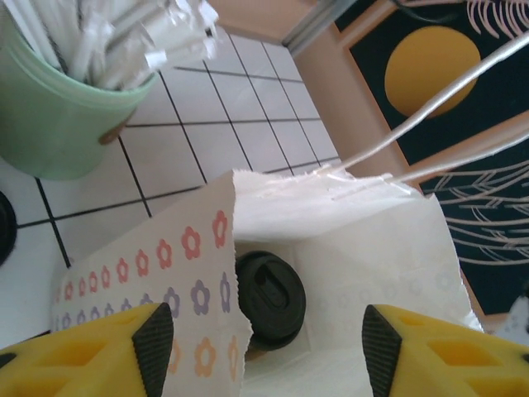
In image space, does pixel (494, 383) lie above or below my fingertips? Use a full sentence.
Pixel (494, 383) appears below the fingertips in the image.

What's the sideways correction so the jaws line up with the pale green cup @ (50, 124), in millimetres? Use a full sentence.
The horizontal offset in the image from the tool tip to the pale green cup @ (50, 124) is 174 mm to the left.

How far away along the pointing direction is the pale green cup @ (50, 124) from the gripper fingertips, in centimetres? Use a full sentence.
Counting only the direction the gripper points, the pale green cup @ (50, 124) is ahead of the jaw tips by 19.1 cm.

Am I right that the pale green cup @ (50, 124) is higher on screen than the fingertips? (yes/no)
Yes.

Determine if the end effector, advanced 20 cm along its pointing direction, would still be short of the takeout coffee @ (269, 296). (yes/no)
No

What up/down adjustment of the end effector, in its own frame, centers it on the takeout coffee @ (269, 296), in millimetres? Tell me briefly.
You'd move 130 mm down.

